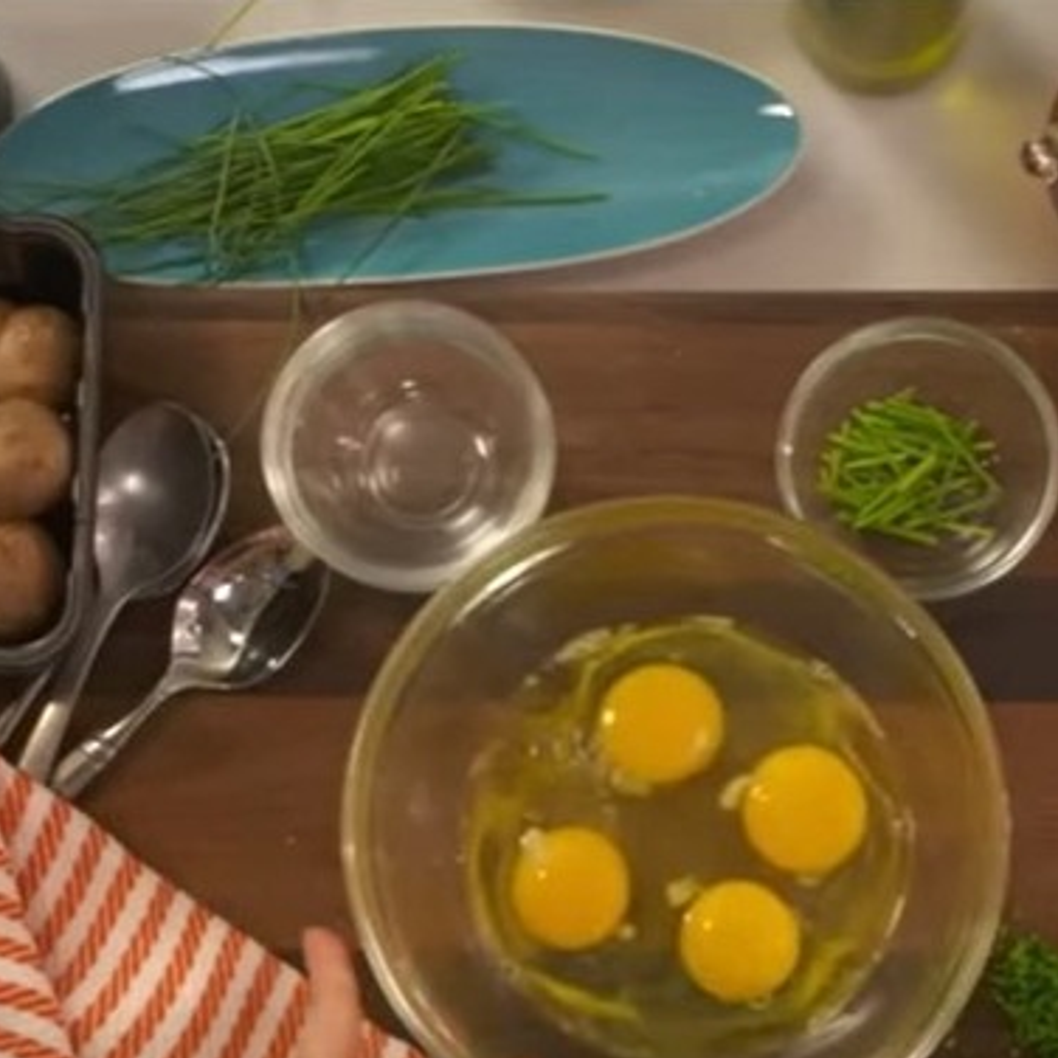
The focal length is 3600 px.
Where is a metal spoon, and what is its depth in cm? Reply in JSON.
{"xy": [139, 541], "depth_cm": 118.2}
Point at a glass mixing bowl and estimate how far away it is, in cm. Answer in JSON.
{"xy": [474, 707], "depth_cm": 118.8}
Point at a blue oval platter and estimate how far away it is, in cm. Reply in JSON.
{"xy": [521, 71], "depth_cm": 122.9}
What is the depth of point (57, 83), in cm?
124.1
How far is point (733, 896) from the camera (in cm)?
118.1
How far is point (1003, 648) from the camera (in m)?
1.209
